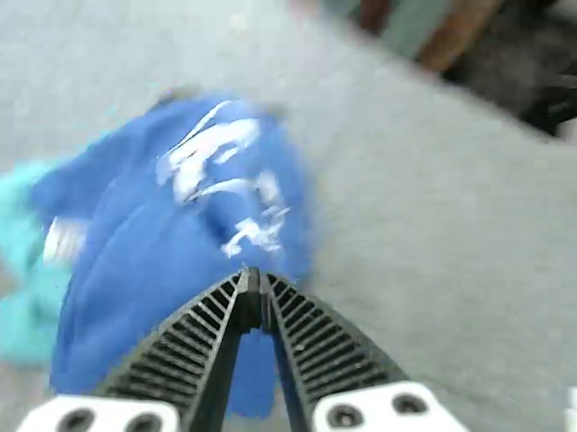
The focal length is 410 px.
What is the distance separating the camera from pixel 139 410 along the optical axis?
72 mm

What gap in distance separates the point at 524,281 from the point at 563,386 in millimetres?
102

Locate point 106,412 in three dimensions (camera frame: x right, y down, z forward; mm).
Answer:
(-30, 35, 71)

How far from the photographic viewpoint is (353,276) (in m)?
0.391

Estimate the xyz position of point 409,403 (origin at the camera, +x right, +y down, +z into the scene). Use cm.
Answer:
(2.4, 3.6, 7.6)

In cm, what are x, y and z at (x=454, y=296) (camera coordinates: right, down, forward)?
(17.0, 8.2, 39.9)

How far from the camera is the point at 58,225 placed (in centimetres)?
33.5

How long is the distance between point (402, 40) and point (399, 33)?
0.022 m

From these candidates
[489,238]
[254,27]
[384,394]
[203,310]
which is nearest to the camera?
[384,394]

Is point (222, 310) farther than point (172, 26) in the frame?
No

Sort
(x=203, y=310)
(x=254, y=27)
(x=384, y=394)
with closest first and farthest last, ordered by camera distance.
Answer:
(x=384, y=394) < (x=203, y=310) < (x=254, y=27)

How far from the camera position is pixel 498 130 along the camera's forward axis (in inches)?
18.94

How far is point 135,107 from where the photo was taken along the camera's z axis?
1.388 feet

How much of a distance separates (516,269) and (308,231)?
218 millimetres

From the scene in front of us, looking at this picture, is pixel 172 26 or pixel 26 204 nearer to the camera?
pixel 26 204

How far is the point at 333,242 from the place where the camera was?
40.0 cm

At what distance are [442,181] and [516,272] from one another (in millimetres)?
118

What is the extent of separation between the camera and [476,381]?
0.371 m

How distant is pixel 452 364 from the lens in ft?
1.225

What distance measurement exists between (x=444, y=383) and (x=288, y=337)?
32.7 cm

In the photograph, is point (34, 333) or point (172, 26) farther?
point (172, 26)

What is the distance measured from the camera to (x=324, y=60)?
480mm

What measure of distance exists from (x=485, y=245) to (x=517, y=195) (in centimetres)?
7.7
